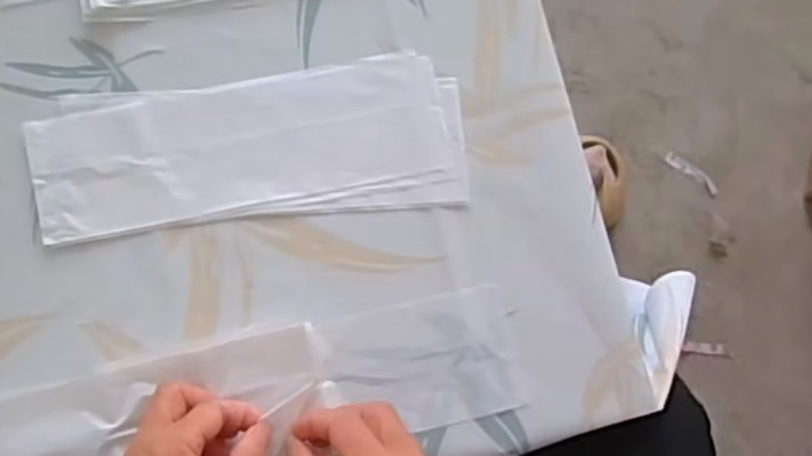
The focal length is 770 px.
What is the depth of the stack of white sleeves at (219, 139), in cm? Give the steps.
Edges: (29, 172), (463, 126)
Physical size ≈ 26.9 cm
Size in the image = sqrt((463 - 29)^2 + (172 - 126)^2) = 436 px
Distance from the camera = focal length * physical size / size in the image = 770 * 26.9 / 436 = 47.5 cm
